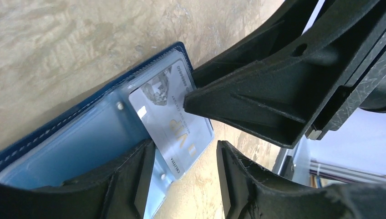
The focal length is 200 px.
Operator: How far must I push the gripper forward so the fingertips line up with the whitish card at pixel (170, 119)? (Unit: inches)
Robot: Close to 0.7 inches.
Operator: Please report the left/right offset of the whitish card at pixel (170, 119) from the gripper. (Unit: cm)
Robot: 1.2 centimetres left, more or less.
